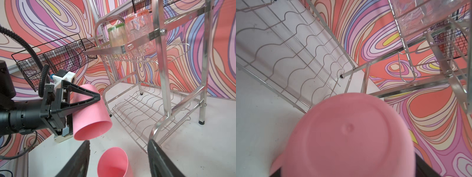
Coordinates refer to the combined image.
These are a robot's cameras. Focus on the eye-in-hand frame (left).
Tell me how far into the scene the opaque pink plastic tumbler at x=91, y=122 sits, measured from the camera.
That's 175 mm.
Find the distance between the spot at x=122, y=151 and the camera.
Close to 261 mm.
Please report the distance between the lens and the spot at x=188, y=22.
It's 410 mm away.
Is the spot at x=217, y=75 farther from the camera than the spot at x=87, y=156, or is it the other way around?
The spot at x=217, y=75, I'd say.
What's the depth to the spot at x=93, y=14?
It's about 703 mm away.
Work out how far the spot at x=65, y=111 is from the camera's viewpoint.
165 mm or so.
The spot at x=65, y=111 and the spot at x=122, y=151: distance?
Close to 181 mm.
